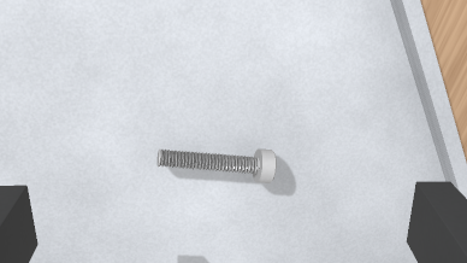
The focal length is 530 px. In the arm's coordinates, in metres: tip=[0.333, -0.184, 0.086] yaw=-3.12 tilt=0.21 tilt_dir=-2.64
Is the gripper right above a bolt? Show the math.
Bolt: at (253, 164)
Where the gripper would land: (190, 136)
Offset right in the picture ~ 0.017 m
Offset up in the picture ~ -0.006 m
Picture right, in the arm's axes = (cos(yaw), sin(yaw)) = (cos(-3.12), sin(-3.12)) = (-1.000, -0.022)
Picture up, in the arm's axes = (-sin(yaw), cos(yaw)) = (0.022, -1.000)
Move = offset right * picture right + offset up * picture up = 0.017 * (-1.000, -0.022) + (-0.006) * (0.022, -1.000) = (-0.017, 0.006) m
Target = tip + move = (0.333, -0.184) + (-0.017, 0.006) = (0.316, -0.178) m
Length of the move = sqrt((-0.017)**2 + 0.006**2) = 0.018 m
Lined up (within 0.02 m)? 0.018 < 0.02, so yes
